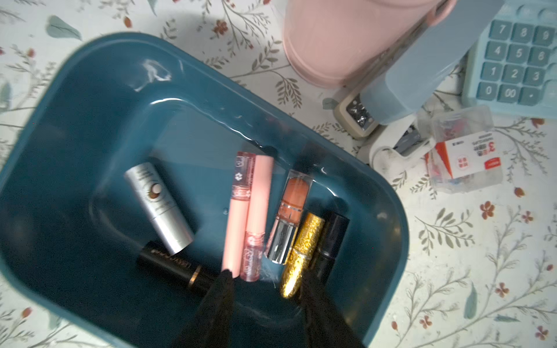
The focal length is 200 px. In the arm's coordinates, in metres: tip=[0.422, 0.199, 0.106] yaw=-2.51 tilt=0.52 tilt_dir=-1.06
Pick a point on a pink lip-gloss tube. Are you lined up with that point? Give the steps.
Pink lip-gloss tube: at (252, 255)
Going straight down, the gripper lands at: (265, 237)
Gap right in the image ≈ -0.011 m
Gap up in the image ≈ -0.015 m
Image right, in the arm's axes = (cos(yaw), sin(yaw)) = (cos(-2.51), sin(-2.51)) = (-0.807, -0.590)
Image up, in the arm's axes = (-sin(yaw), cos(yaw)) = (0.590, -0.807)
Move = gap right × image right + gap up × image up = -0.011 × (-0.807, -0.590) + (-0.015) × (0.590, -0.807) = (0.000, 0.019) m
Goal = tip + move = (0.422, 0.199) + (0.000, 0.019) = (0.422, 0.218) m
Distance to move = √(0.000² + 0.019²) = 0.019 m
Lined up (within 0.02 m)? 0.019 < 0.02, so yes
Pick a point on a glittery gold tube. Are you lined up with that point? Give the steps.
Glittery gold tube: at (298, 260)
Going straight down, the gripper lands at: (265, 237)
Gap right in the image ≈ 0.030 m
Gap up in the image ≈ -0.018 m
Image right, in the arm's axes = (cos(yaw), sin(yaw)) = (cos(-2.51), sin(-2.51)) = (-0.807, -0.590)
Image up, in the arm's axes = (-sin(yaw), cos(yaw)) = (0.590, -0.807)
Move = gap right × image right + gap up × image up = 0.030 × (-0.807, -0.590) + (-0.018) × (0.590, -0.807) = (-0.035, -0.003) m
Goal = tip + move = (0.422, 0.199) + (-0.035, -0.003) = (0.387, 0.196) m
Distance to move = √((-0.035)² + (-0.003)²) = 0.035 m
Lined up (within 0.02 m)? 0.035 ≥ 0.02, so no
